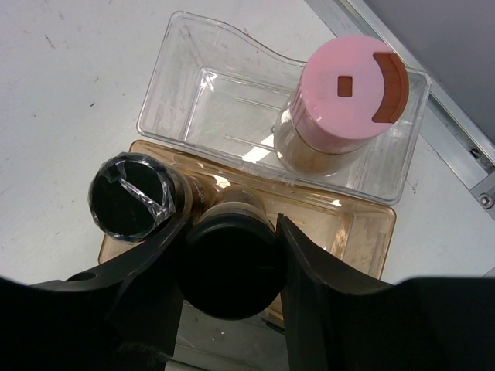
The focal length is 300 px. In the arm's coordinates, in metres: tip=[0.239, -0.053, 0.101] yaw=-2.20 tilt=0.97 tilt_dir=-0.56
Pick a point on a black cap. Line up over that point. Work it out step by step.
Black cap: pixel (233, 260)
Going straight down, the gripper lands at: (234, 223)
Error right in the image ≈ 0.004 m
Error up in the image ≈ -0.013 m
Image right, in the arm's axes = (cos(yaw), sin(yaw)) = (cos(-2.20), sin(-2.20)) = (-0.589, -0.808)
Image up, in the arm's axes = (-sin(yaw), cos(yaw)) = (0.808, -0.589)
Move = error right * image right + error up * image up = 0.004 * (-0.589, -0.808) + (-0.013) * (0.808, -0.589) = (-0.013, 0.004) m
Target = tip + move = (0.239, -0.053) + (-0.013, 0.004) = (0.226, -0.049) m
Length of the move = sqrt((-0.013)^2 + 0.004^2) = 0.014 m
Lined up before the move (within 0.02 m)? 0.014 < 0.02, so yes
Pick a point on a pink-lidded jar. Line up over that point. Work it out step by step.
Pink-lidded jar: pixel (349, 97)
Going straight down, the gripper lands at: (234, 223)
Error right in the image ≈ 0.051 m
Error up in the image ≈ 0.054 m
Image right, in the arm's axes = (cos(yaw), sin(yaw)) = (cos(-2.20), sin(-2.20)) = (-0.589, -0.808)
Image up, in the arm's axes = (-sin(yaw), cos(yaw)) = (0.808, -0.589)
Move = error right * image right + error up * image up = 0.051 * (-0.589, -0.808) + 0.054 * (0.808, -0.589) = (0.014, -0.073) m
Target = tip + move = (0.239, -0.053) + (0.014, -0.073) = (0.253, -0.126) m
Length of the move = sqrt(0.014^2 + (-0.073)^2) = 0.074 m
Lined up before the move (within 0.02 m)? 0.074 >= 0.02, so no
